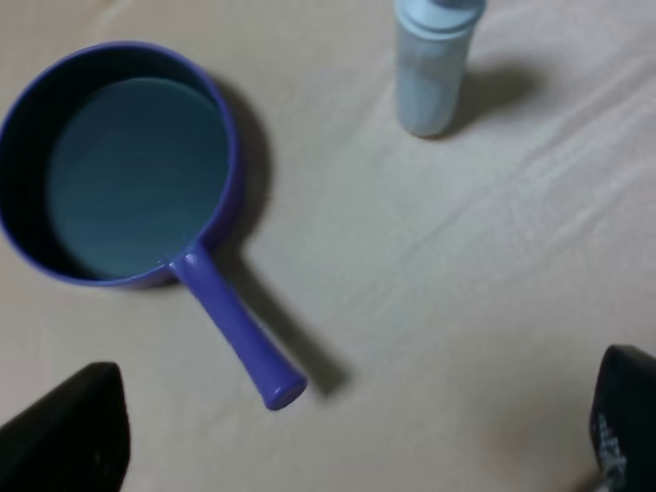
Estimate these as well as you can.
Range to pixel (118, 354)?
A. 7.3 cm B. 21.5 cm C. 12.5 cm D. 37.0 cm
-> D. 37.0 cm
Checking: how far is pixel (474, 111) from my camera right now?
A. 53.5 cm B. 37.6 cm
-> B. 37.6 cm
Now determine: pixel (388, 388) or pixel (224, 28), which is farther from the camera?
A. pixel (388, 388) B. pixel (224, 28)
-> B. pixel (224, 28)
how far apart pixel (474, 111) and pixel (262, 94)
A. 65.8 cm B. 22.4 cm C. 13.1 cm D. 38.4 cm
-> C. 13.1 cm
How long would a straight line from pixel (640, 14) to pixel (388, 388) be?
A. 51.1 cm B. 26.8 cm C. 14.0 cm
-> B. 26.8 cm
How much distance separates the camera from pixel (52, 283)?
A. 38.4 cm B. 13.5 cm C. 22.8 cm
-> A. 38.4 cm
